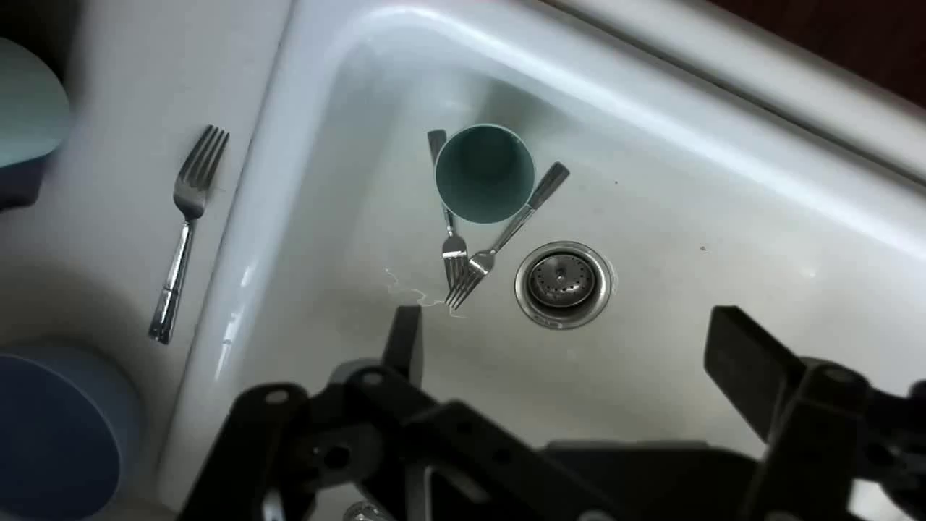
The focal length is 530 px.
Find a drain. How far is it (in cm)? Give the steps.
Position in the image: (561, 281)
Endpoints: (521, 264), (604, 306)
Size in the image = √((604 - 521)² + (306 - 264)²) = 93 px
Physical size ≈ 11.7 cm
Depth = focal length · physical size / size in the image = 530 · 11.7 / 93 = 66.7 cm
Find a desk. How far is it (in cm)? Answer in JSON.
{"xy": [116, 217], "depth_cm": 44.4}
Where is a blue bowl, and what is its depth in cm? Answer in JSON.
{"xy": [58, 433], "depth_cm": 50.5}
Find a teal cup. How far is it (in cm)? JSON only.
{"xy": [485, 173], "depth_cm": 56.1}
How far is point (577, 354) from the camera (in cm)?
67.7
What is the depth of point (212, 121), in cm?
41.0
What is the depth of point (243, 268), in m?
0.442
